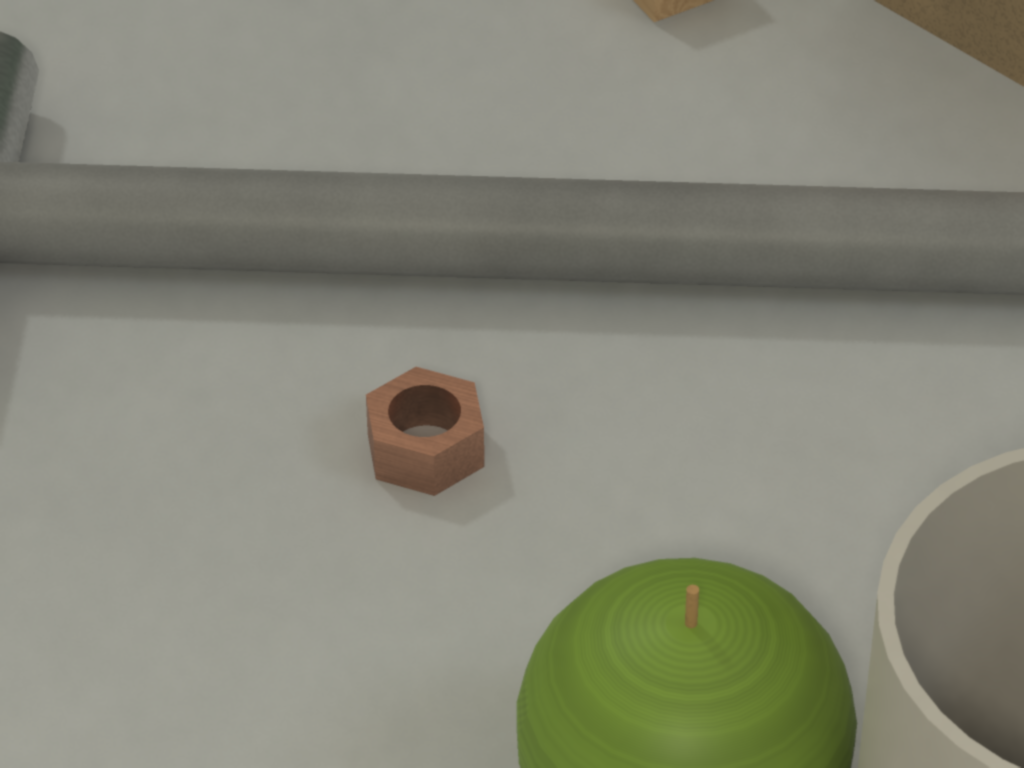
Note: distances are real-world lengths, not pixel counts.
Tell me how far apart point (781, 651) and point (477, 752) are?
8.9 cm

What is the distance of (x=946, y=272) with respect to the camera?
2.660 ft

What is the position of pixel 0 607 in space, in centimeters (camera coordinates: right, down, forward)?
(-11.5, 5.0, 75.5)

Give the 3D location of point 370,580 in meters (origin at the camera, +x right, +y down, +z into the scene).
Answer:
(-0.032, 0.044, 0.760)

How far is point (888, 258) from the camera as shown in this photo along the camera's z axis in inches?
31.87

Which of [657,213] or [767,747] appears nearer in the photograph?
[767,747]

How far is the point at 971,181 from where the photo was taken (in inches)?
33.68

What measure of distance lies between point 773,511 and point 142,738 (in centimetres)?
15.5

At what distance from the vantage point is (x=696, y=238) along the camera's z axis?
2.658 ft

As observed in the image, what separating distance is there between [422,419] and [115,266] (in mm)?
92

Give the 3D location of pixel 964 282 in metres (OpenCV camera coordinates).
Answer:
(0.109, -0.025, 0.813)

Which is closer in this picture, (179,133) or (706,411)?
(706,411)

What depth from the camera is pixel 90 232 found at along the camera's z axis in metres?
0.816

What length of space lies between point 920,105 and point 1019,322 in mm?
83

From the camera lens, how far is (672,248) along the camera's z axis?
0.811m

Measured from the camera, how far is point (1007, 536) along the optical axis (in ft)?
2.169

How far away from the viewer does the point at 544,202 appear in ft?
2.667

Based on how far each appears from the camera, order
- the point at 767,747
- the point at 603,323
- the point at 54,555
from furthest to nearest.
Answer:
the point at 603,323 → the point at 54,555 → the point at 767,747

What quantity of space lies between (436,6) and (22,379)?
172 mm

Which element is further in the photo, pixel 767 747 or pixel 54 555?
pixel 54 555

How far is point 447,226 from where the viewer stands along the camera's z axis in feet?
2.665

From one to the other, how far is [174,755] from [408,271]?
0.151 meters

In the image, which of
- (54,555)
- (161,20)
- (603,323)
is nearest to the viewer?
(54,555)
